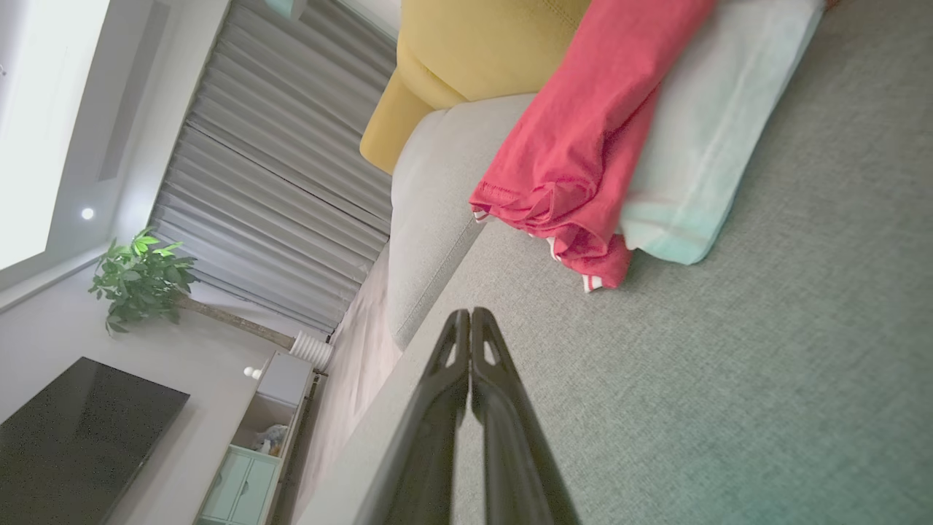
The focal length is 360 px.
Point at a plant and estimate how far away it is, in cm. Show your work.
Position in the image: (141, 281)
Endpoints: (105, 299), (194, 260)
Apparent span = sqrt((194 - 105)^2 + (299 - 260)^2) = 97 px
Actual span: about 73.6 cm
Depth = focal length * actual span / apparent span = 360 * 73.6 / 97 = 273.2 cm
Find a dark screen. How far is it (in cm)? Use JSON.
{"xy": [80, 430], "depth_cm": 192.9}
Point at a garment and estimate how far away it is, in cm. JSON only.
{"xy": [583, 146], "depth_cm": 17.7}
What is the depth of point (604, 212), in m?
0.165
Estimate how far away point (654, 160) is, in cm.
17.0
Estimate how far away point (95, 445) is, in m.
1.918
